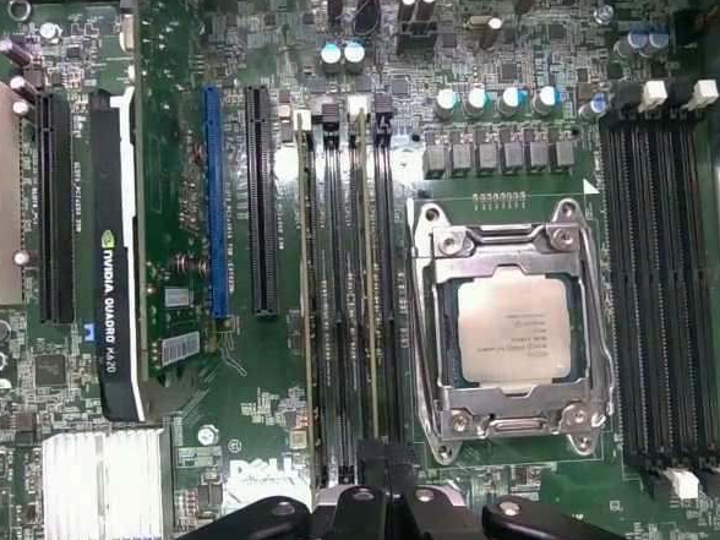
Please verify whether the lens is less than 0.1 meters from the finned heatsink at pixel column 98, row 490.
Answer: no
Calculate the distance from the surface at column 218, row 42 to the graphics card at pixel column 116, row 245. Answer in m.
Answer: 0.116
distance camera the ram at pixel column 366, row 294
Answer in m.
Answer: 0.193
Find the depth of the CPU socket at pixel column 513, row 330. Answer in m.
Answer: 0.188
From the camera, how far is the surface at column 703, row 358, in m?
Answer: 0.193
Camera distance of the graphics card at pixel column 116, row 245, in m?
Answer: 0.124
ok so the surface at column 218, row 42 and the surface at column 140, row 56, which one is further away from the camera in this shot
Answer: surface at column 218, row 42
